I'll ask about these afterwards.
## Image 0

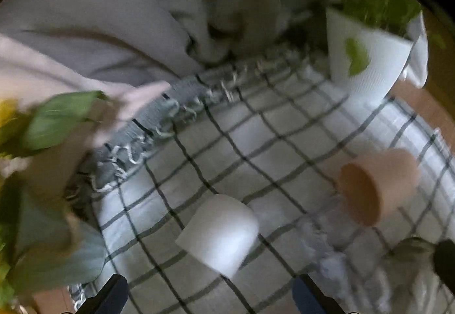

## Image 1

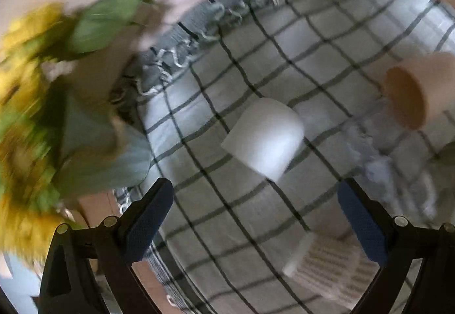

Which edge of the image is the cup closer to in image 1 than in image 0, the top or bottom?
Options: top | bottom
top

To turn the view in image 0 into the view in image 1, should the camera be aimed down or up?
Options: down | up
down

